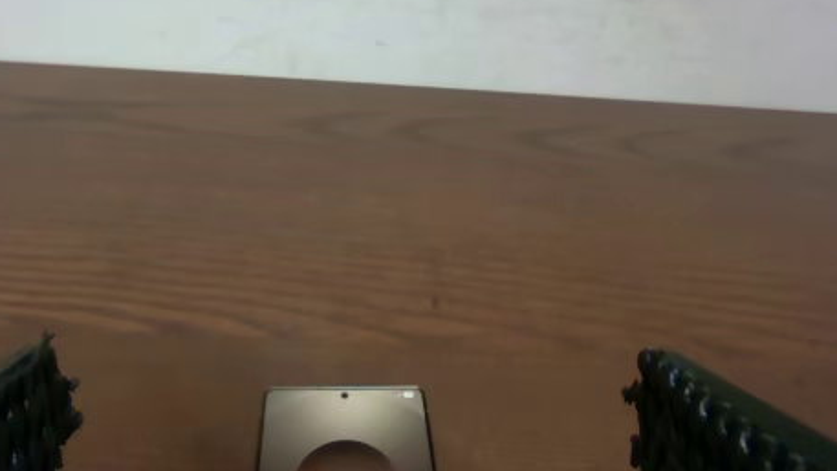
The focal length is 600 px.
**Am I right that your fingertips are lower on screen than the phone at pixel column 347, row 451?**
No.

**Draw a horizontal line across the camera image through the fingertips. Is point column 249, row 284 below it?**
No.

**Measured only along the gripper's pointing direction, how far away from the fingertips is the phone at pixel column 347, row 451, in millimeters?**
Still 112 mm.

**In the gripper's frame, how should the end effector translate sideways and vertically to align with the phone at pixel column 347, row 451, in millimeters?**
You'd move 8 mm left and 157 mm down.

